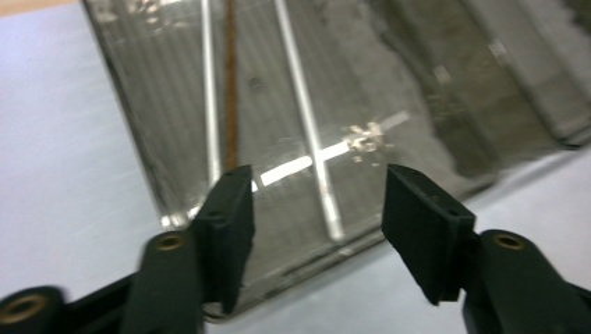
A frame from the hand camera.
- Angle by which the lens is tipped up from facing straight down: 17 deg
